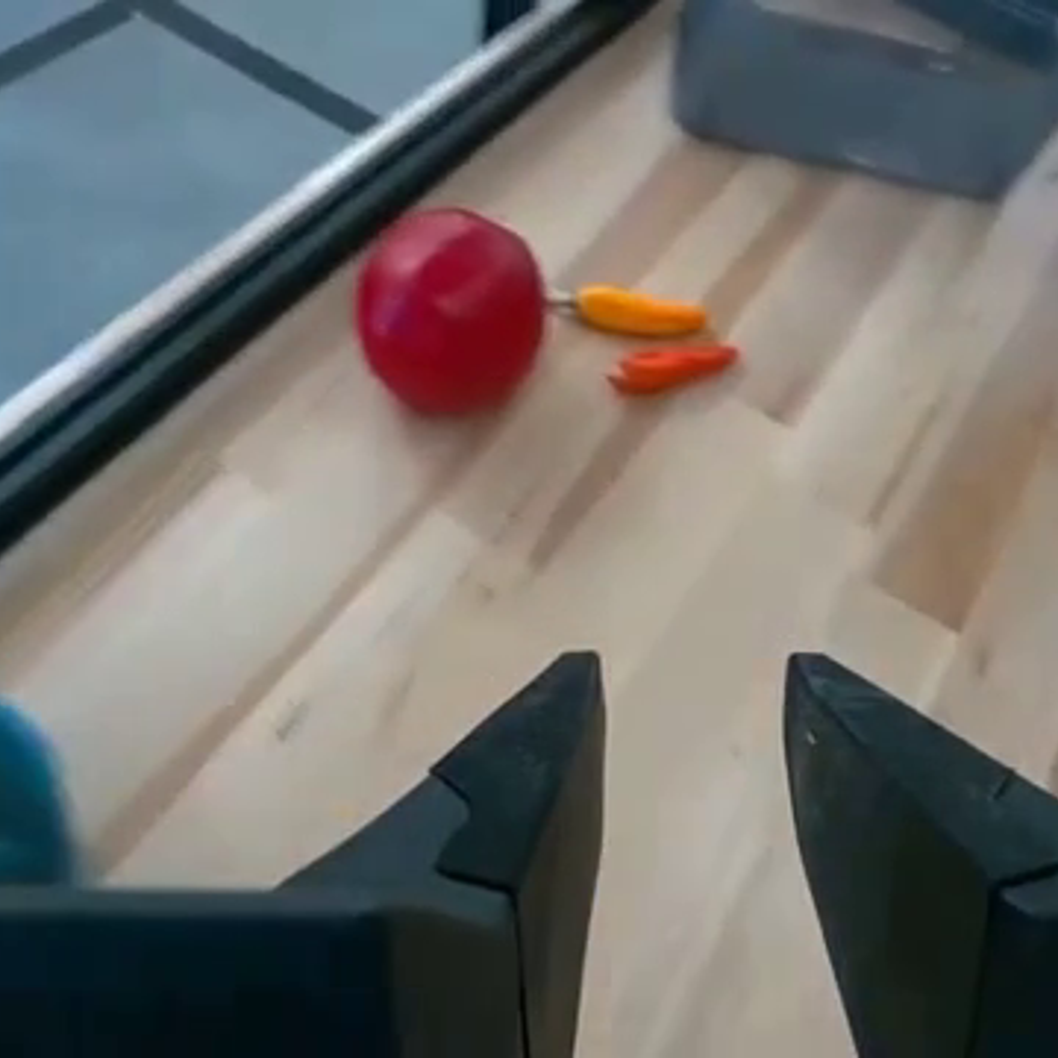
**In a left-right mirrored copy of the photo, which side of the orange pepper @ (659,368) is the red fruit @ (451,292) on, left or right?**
right

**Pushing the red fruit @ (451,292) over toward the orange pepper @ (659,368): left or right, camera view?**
right

